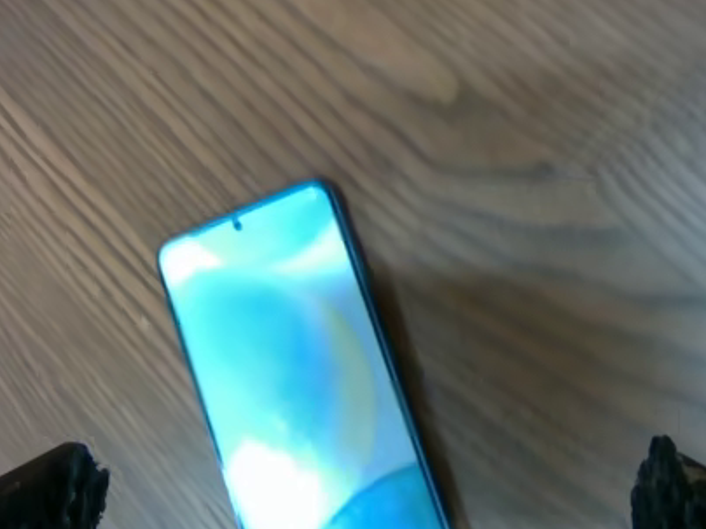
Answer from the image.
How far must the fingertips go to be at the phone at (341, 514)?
From the fingertips, the distance to the phone comes to 10.8 cm.
